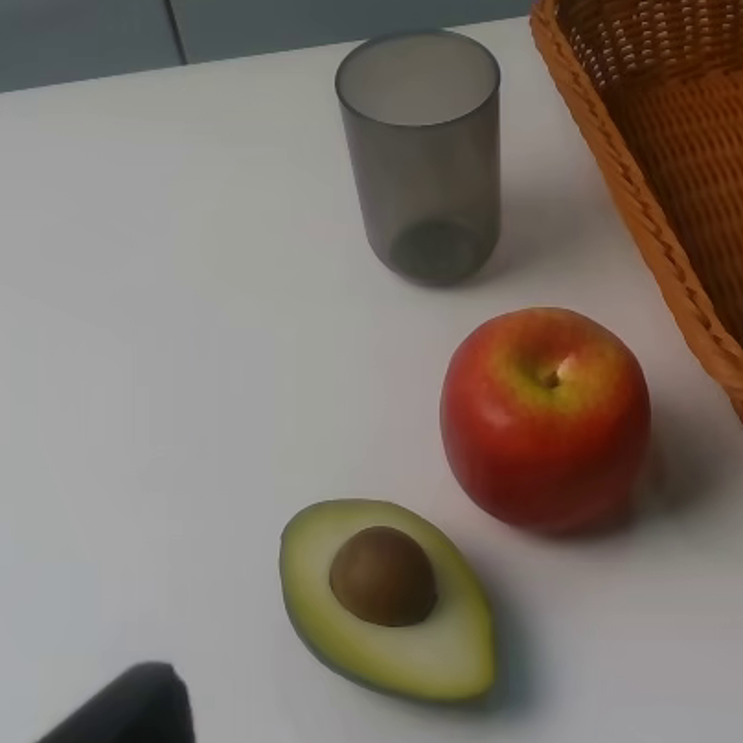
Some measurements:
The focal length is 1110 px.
Q: Which way is the grey translucent cup at [418, 92] from the gripper, left or right?
A: Left
Q: What's the distance from my viewpoint to the apple at [543, 401]? [cm]
A: 37.9 cm
Q: Moving forward 50 cm along where it's aimed, does the hand stay short of the halved avocado at [422, 637]? (yes/no)
A: No
Q: find the forward offset of the grey translucent cup at [418, 92] from the fingertips along the approach axis
[cm]
A: 38.4 cm
Q: Vertical misalignment, gripper frame, to the grey translucent cup at [418, 92]: how much and which way? [cm]
A: 1.8 cm up
Q: How far do I need to slide sideways to line up with the halved avocado at [422, 637]? [cm]
A: 3.4 cm left
